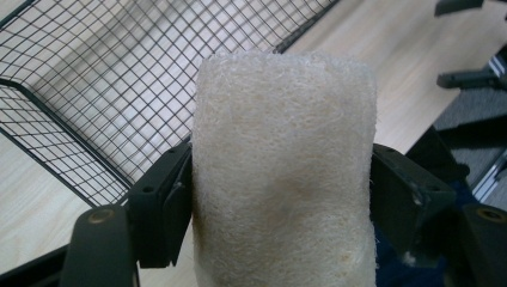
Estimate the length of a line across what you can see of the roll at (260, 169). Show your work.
Actual size ~ 5.3 cm
Edge pixels: (193, 169), (368, 169)
Size in the image = 368 - 193 = 175 px
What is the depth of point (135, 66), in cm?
26.5
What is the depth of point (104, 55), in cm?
25.9
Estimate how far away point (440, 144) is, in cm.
41.2
